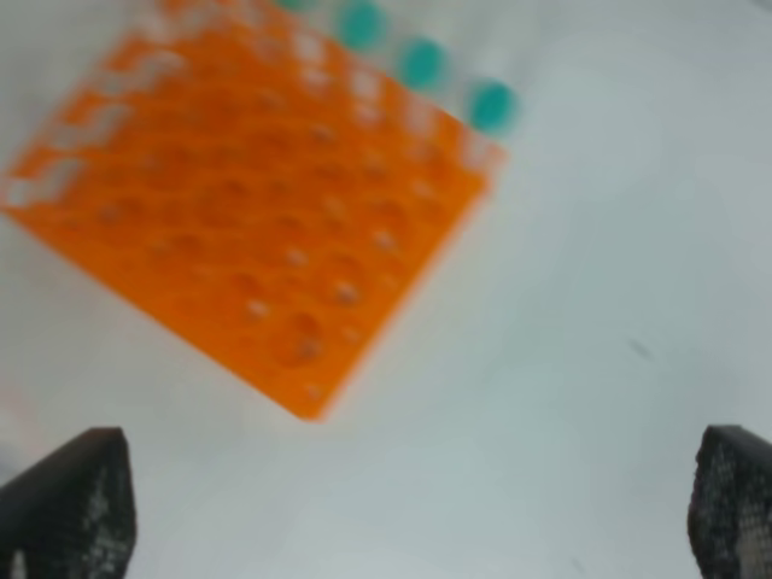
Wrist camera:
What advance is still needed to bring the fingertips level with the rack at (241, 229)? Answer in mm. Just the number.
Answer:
249
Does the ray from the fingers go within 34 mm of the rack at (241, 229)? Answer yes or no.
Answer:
no
